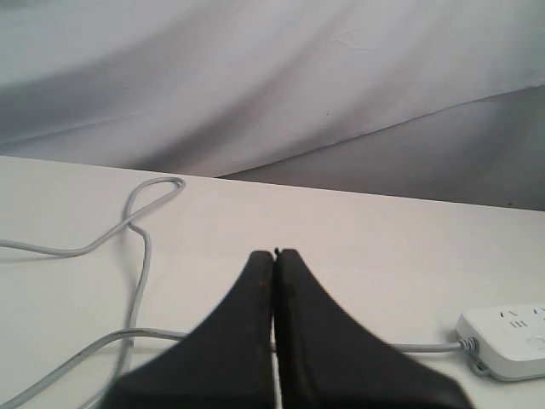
<question>Camera distance of the surface at (382, 61)?</question>
<answer>91.8 centimetres</answer>
<question>Pick the farther one: the surface at (13, 276) or the surface at (489, 241).</question>
<answer>the surface at (489, 241)</answer>
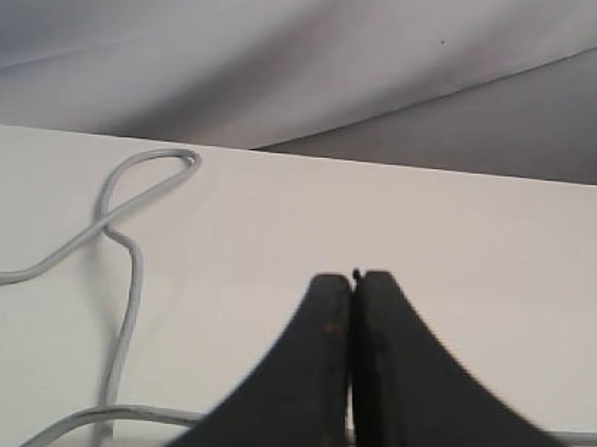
<question>Camera distance of the surface at (361, 70)?</question>
<answer>94.4 centimetres</answer>
<question>Pick the farther one: the surface at (264, 433) or the surface at (68, 326).</question>
<answer>the surface at (68, 326)</answer>
